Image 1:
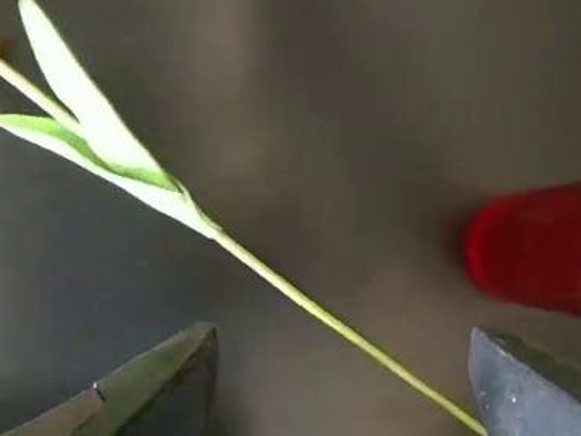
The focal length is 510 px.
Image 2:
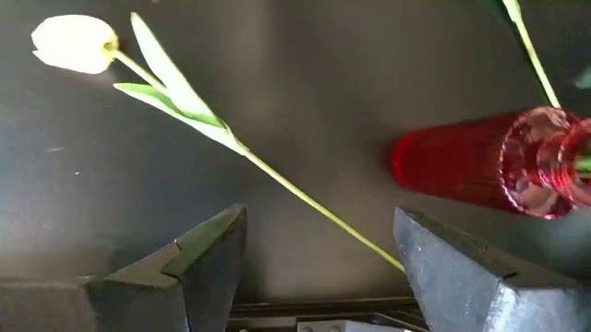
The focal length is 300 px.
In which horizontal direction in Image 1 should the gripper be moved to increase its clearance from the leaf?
Right.
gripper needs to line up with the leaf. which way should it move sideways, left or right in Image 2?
Left.
